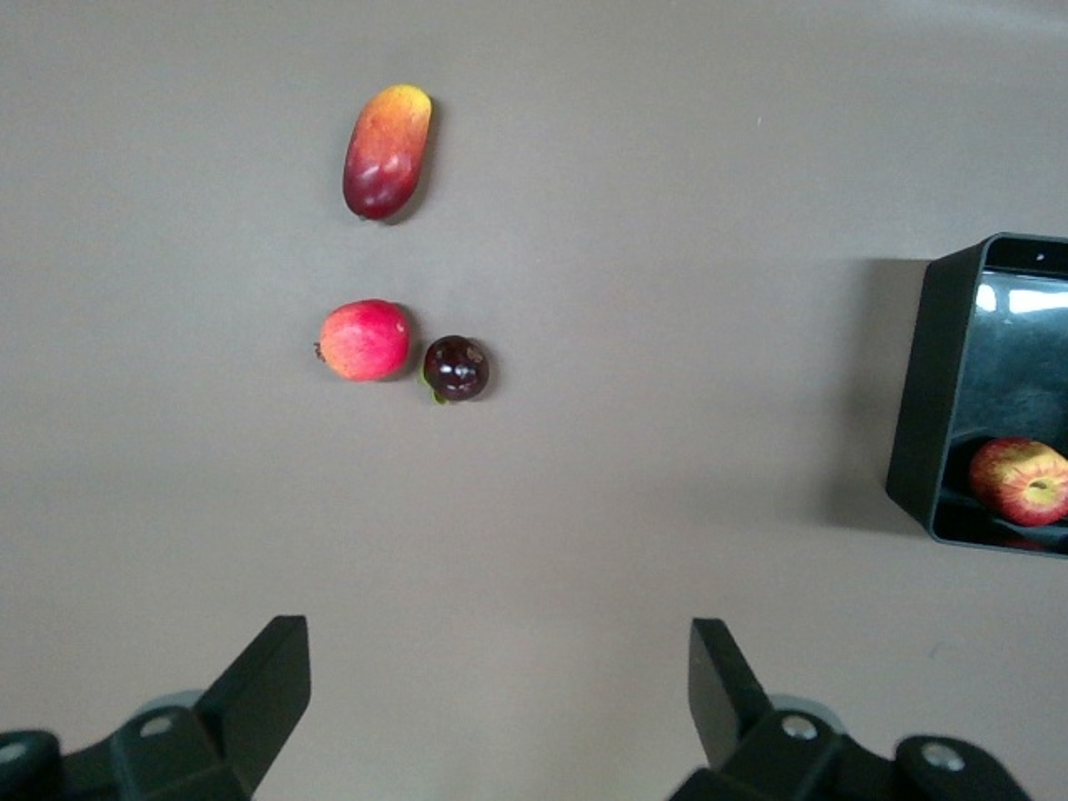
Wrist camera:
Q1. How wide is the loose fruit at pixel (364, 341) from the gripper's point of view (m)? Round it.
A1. 0.08 meters

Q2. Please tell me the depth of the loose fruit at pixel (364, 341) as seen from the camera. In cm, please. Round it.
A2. Its depth is about 57 centimeters.

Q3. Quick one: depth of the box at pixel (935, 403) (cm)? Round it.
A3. It's about 53 centimeters away.

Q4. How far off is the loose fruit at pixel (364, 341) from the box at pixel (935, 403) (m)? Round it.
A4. Just about 0.48 meters.

